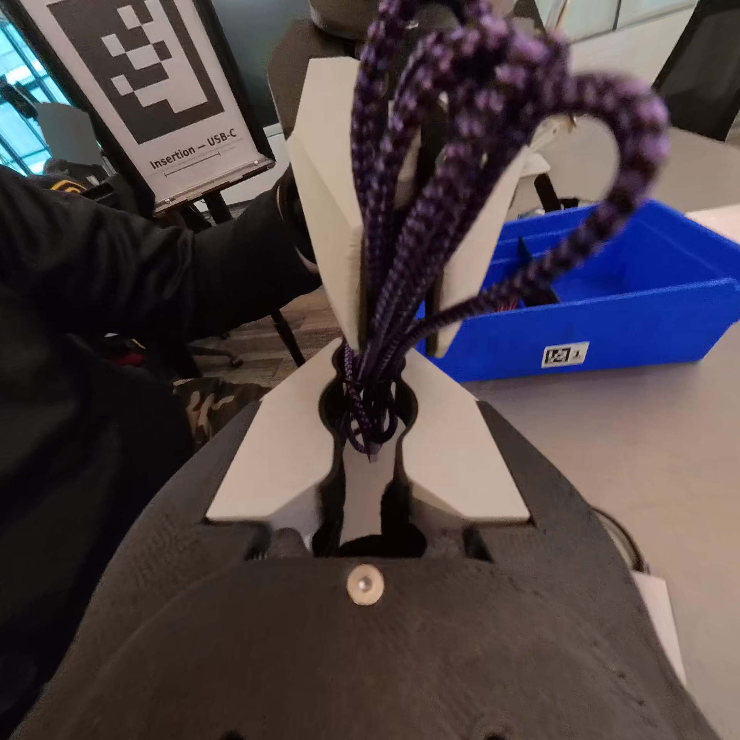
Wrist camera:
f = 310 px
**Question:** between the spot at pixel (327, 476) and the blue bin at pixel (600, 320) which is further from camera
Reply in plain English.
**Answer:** The blue bin at pixel (600, 320) is the more distant one.

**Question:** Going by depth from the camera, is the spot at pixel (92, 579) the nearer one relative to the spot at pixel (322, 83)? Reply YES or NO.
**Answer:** NO

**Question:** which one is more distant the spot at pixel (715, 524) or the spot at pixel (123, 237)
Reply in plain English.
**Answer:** Looks like the spot at pixel (123, 237).

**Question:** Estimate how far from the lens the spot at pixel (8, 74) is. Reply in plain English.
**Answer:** Roughly 154 inches.

